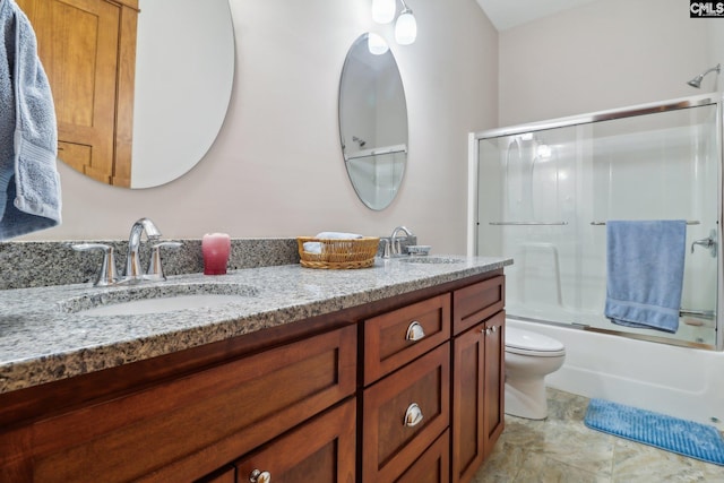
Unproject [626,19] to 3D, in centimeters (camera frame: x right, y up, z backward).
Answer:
(186, 156, -250)

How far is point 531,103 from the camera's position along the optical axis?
2.89m

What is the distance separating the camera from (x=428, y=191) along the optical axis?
6.94 ft

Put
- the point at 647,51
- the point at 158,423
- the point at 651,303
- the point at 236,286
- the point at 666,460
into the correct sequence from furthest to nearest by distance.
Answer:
the point at 647,51
the point at 651,303
the point at 666,460
the point at 236,286
the point at 158,423

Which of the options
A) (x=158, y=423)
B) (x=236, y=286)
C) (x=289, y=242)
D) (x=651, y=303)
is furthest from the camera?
(x=651, y=303)

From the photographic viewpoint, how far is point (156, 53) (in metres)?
0.92

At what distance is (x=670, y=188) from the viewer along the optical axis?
224cm

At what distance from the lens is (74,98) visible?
30.9 inches

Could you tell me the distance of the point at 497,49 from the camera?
3.01 metres

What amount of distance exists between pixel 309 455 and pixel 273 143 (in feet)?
3.11

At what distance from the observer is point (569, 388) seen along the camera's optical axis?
2.15m

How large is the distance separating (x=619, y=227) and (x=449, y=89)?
1318 mm

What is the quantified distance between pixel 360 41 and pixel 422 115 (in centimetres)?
60

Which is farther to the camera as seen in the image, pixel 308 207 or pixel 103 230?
pixel 308 207

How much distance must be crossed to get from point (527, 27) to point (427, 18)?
1.37 metres

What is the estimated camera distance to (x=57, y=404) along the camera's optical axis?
1.10 feet

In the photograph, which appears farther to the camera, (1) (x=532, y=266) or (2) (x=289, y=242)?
(1) (x=532, y=266)

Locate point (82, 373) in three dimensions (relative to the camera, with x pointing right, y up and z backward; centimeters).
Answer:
(-27, -13, -34)

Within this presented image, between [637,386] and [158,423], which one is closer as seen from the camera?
[158,423]

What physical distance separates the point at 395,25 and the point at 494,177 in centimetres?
142

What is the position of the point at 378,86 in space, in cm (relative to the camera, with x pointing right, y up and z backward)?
(8, 74, -169)

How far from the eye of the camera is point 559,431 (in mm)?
1703

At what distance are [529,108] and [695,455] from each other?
2430mm
